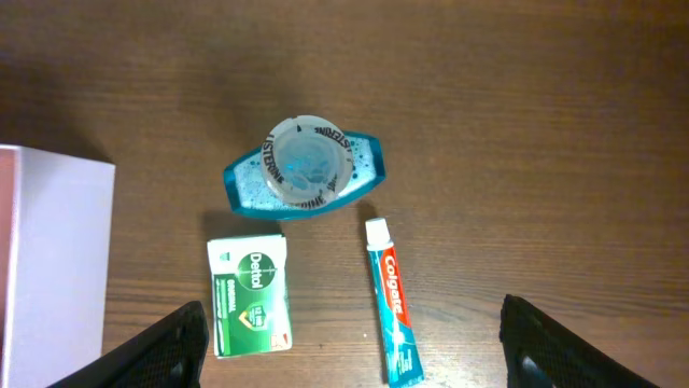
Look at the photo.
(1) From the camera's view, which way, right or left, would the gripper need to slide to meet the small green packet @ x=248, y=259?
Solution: Left
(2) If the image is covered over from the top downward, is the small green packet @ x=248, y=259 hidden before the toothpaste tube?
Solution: Yes
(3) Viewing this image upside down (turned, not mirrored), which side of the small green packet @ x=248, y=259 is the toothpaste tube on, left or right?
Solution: Left
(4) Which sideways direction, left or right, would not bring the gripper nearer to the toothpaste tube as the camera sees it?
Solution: Left
